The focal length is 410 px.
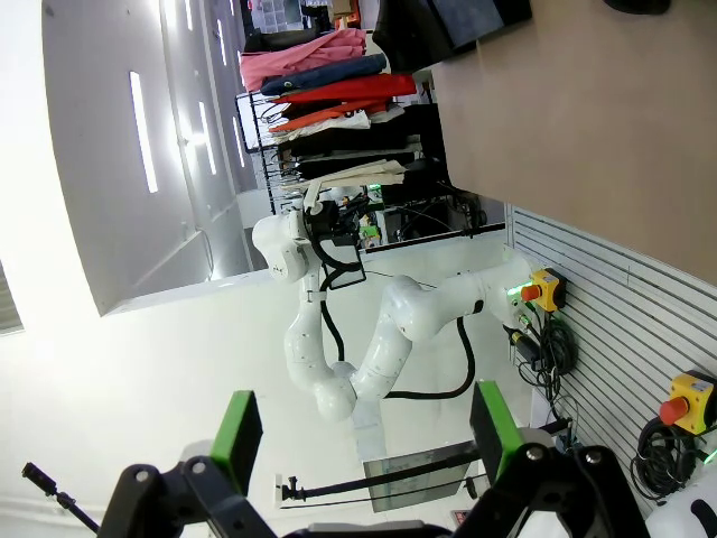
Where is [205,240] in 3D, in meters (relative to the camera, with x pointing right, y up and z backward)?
(-1.622, 0.365, -4.107)

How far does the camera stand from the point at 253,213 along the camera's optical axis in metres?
6.245

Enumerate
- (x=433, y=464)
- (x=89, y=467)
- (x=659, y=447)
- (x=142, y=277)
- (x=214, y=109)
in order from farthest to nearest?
1. (x=214, y=109)
2. (x=142, y=277)
3. (x=89, y=467)
4. (x=433, y=464)
5. (x=659, y=447)

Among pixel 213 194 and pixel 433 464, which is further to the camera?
pixel 213 194

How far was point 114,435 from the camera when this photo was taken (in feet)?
5.884

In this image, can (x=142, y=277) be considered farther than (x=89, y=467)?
Yes

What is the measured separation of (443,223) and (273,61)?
85.91 inches

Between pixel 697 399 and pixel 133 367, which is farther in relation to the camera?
pixel 133 367

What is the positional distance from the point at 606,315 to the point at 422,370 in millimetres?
1335

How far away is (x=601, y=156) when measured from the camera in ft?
1.615

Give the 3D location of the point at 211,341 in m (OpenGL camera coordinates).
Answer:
(-0.668, -0.303, -1.750)

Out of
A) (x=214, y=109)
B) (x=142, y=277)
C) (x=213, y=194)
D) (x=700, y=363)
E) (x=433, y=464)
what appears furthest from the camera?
(x=214, y=109)

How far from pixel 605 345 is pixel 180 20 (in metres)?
5.259

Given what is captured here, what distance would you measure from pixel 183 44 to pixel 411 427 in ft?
15.348

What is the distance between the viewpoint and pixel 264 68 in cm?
206.1

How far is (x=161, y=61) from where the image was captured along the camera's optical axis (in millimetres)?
3296

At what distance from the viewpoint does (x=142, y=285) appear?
2.479 m

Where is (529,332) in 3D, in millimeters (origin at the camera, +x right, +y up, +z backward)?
(497, -167, -1101)

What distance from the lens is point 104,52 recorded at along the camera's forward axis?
2.153 metres

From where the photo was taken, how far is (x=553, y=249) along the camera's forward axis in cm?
91.6

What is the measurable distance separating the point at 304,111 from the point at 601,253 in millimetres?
1747

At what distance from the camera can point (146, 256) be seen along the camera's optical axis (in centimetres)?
261.6

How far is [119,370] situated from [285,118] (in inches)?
61.81
